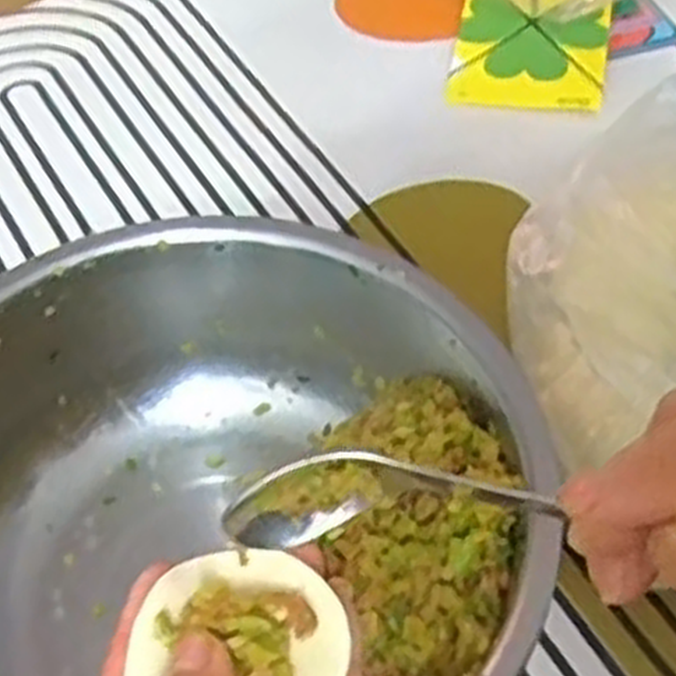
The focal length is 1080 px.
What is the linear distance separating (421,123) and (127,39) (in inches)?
6.86

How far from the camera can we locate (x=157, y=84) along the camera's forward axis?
598 mm

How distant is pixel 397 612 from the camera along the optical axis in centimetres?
34.5

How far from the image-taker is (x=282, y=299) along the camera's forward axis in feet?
1.378

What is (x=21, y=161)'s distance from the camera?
0.564 meters

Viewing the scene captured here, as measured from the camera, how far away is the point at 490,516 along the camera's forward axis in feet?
1.131

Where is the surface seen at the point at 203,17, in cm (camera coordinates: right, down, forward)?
(-7.9, -18.8, 63.3)

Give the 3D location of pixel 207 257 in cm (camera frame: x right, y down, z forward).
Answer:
(-4.9, -3.0, 41.1)

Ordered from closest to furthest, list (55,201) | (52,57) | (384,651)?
(384,651) < (55,201) < (52,57)

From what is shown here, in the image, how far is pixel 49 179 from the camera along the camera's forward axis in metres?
0.554

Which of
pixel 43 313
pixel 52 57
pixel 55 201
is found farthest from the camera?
pixel 52 57

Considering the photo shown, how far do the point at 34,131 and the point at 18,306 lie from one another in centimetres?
20.8

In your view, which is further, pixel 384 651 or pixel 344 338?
pixel 344 338

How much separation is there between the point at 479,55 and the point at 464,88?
0.84 inches

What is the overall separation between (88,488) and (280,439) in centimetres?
7.8

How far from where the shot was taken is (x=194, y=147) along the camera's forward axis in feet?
1.864

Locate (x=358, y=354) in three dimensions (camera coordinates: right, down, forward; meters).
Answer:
(0.008, 0.006, 0.426)

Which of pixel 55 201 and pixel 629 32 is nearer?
pixel 55 201

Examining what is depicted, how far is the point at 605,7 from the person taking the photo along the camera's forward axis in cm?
59.7

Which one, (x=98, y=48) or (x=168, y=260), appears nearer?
(x=168, y=260)

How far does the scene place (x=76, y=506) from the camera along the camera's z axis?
431 mm

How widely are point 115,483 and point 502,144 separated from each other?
10.87 inches

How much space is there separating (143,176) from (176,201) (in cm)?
2.6
